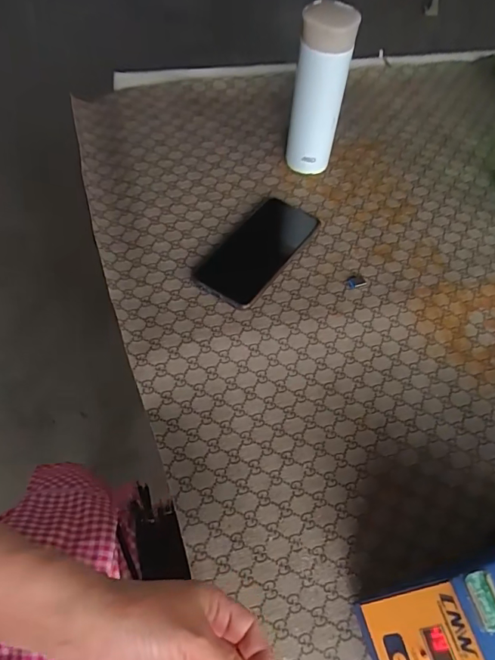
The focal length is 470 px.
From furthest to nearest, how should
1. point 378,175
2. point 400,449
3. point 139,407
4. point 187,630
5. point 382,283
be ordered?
point 139,407 > point 378,175 > point 382,283 > point 400,449 > point 187,630

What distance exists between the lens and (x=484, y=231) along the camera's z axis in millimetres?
588

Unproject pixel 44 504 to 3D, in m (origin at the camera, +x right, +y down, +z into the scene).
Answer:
(-0.208, 0.180, 0.479)

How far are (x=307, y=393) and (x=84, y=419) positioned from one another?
0.96 m

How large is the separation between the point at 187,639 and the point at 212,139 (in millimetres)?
631

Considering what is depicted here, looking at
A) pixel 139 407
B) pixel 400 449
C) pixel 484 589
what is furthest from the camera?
pixel 139 407

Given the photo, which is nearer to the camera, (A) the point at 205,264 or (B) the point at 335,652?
(B) the point at 335,652

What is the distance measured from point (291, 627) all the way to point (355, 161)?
1.912 feet

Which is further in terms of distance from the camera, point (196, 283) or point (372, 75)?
point (372, 75)

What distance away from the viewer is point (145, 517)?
1.600 feet

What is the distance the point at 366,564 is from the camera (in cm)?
38.7

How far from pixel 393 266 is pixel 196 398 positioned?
283 millimetres

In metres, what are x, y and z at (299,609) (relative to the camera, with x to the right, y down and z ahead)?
(0.043, 0.228, 0.370)

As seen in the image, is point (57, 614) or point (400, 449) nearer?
point (57, 614)

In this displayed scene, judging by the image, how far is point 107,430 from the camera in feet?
4.16

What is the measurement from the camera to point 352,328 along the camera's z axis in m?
0.51

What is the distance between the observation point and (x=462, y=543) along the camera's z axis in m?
0.40

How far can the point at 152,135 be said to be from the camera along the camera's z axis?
695 millimetres

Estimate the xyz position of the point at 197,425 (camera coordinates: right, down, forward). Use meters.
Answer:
(-0.048, 0.093, 0.451)

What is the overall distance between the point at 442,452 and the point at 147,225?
42.5 cm

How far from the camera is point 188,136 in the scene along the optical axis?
2.310 feet

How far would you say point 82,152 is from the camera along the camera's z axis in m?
0.67

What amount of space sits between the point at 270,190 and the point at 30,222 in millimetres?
977
